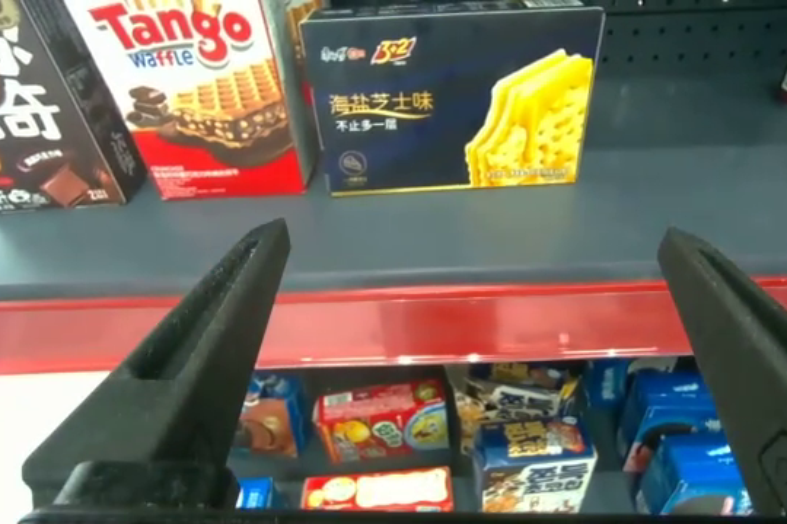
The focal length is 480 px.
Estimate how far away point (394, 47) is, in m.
0.234
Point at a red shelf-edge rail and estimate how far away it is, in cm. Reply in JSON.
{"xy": [427, 325], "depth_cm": 22.6}
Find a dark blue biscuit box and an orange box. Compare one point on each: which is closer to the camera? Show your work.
Dark blue biscuit box: pixel (534, 457), depth ~ 39.9 cm
Orange box: pixel (379, 421), depth ~ 51.8 cm
Depths: 39.9 < 51.8
Closer: dark blue biscuit box
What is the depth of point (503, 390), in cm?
46.4
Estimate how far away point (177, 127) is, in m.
0.254
